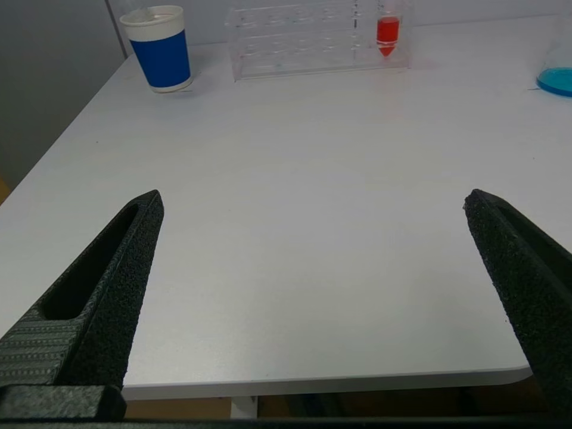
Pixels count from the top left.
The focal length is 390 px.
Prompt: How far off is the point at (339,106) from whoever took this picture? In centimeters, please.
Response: About 45.7 cm from the camera.

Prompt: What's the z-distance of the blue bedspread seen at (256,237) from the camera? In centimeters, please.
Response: This image doesn't seem to have a blue bedspread in it.

